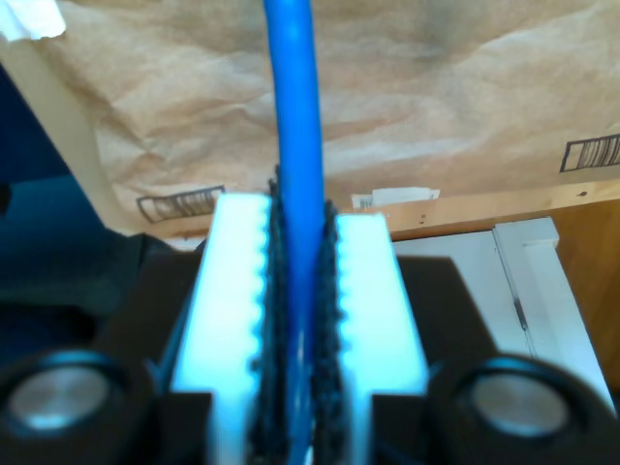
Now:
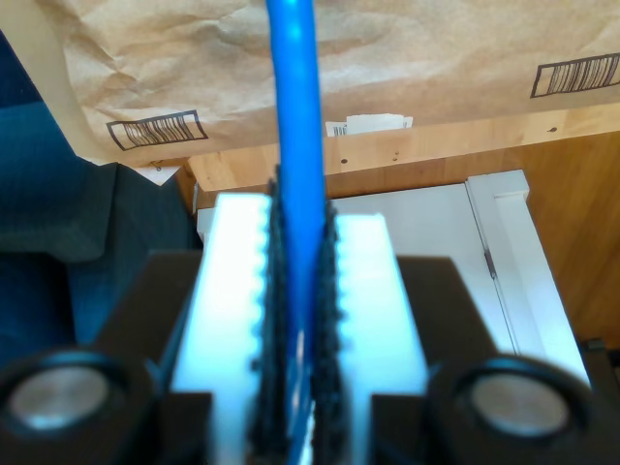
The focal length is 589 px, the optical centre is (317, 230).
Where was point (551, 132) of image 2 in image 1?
[581, 196]
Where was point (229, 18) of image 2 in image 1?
[256, 102]
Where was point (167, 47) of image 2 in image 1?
[195, 129]
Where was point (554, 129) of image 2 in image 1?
[584, 193]
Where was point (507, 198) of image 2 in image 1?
[536, 245]
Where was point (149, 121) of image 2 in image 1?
[178, 196]
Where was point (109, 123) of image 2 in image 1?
[139, 199]
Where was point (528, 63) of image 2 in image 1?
[557, 140]
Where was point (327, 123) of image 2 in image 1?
[353, 196]
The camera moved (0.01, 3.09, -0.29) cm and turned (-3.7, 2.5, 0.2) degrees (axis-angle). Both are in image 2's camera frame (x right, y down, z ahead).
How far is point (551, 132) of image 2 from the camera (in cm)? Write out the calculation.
Same point in image 1: (581, 196)
Lens distortion: small
Corrected for the turn = (581, 196) rotated by (3.7, -2.5, -0.2) degrees = (552, 158)
Disparity in y = 158 - 132 = 26 px
Pixels from centre = 158 - 230 = -72 px
Depth = (focal length · move down - pixels from centre · move ahead) / disparity = (589 · 3.09 - (-72) · (-0.29)) / 26 = (1820.01 - 20.88) / 26 = 1799.13 / 26 = 69.2 cm
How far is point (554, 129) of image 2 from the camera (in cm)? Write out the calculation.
Same point in image 1: (584, 193)
Lens distortion: small
Corrected for the turn = (584, 193) rotated by (3.7, -2.5, -0.2) degrees = (555, 155)
Disparity in y = 155 - 129 = 26 px
Pixels from centre = 155 - 230 = -75 px
Depth = (focal length · move down - pixels from centre · move ahead) / disparity = (589 · 3.09 - (-75) · (-0.29)) / 26 = (1820.01 - 21.75) / 26 = 1798.26 / 26 = 69.2 cm
